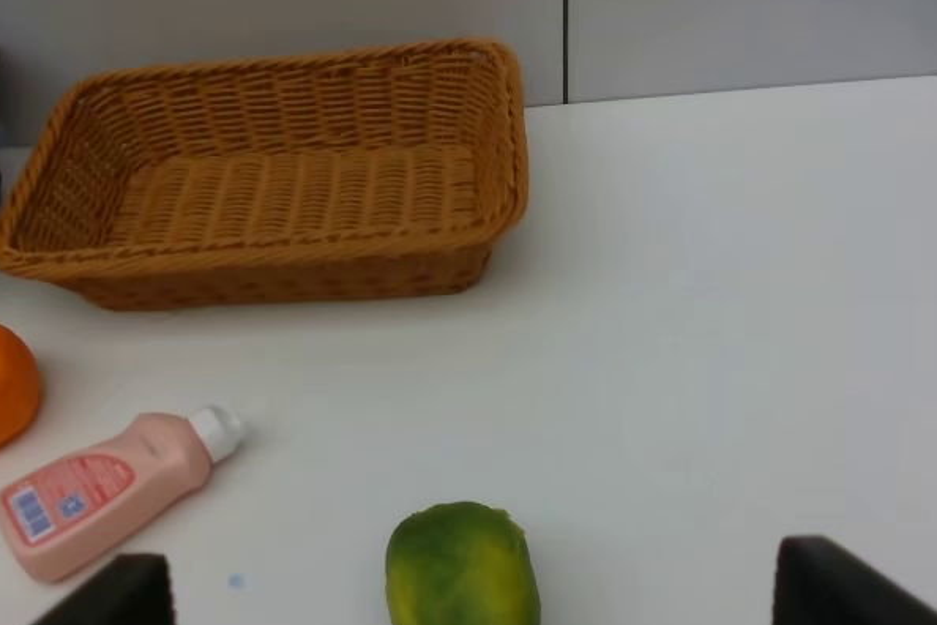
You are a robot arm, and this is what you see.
the green fruit @ x=461, y=603 z distance from camera - 14.0 inches
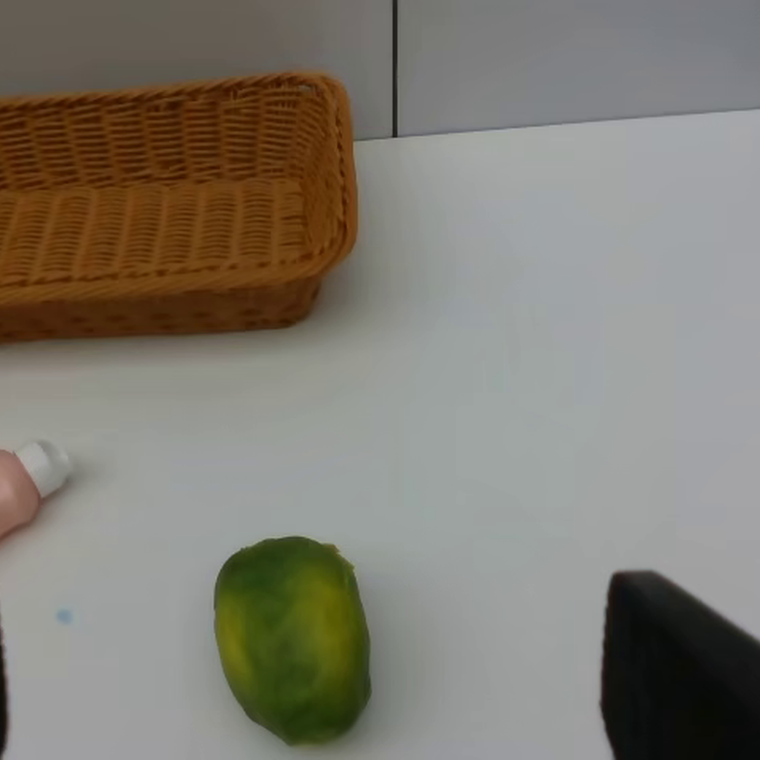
the green fruit @ x=295, y=638 z distance from camera - 14.0 inches
